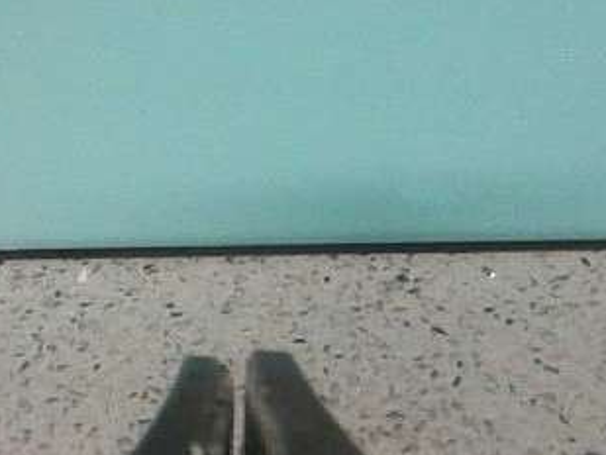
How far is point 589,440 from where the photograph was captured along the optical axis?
0.571 ft

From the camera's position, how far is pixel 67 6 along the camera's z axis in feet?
0.56

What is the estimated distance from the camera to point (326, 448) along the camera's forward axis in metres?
0.09

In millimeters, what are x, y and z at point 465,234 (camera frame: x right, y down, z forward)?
(34, 1, 209)

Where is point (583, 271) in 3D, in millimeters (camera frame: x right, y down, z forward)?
(58, 9, 208)

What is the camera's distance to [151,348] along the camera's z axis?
192 millimetres

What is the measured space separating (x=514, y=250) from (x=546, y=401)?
0.04m

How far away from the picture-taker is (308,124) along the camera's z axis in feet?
0.62

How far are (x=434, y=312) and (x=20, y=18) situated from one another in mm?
99

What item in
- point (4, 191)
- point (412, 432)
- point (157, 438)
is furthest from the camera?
point (4, 191)

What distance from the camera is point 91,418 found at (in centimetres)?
17.8

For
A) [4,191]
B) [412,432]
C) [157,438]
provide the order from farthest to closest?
[4,191], [412,432], [157,438]

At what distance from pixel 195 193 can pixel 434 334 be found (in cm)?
5.6

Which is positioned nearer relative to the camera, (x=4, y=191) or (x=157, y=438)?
(x=157, y=438)

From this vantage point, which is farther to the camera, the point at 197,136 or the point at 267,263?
the point at 267,263

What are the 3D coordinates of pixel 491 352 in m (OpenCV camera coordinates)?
(0.036, 0.024, 0.191)

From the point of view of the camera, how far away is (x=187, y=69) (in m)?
0.18

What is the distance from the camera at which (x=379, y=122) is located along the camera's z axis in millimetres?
189

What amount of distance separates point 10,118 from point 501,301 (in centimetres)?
10.5

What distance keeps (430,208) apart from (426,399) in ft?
0.14

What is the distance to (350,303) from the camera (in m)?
0.20

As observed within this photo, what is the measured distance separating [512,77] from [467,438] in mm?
66

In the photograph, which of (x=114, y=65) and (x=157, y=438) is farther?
(x=114, y=65)
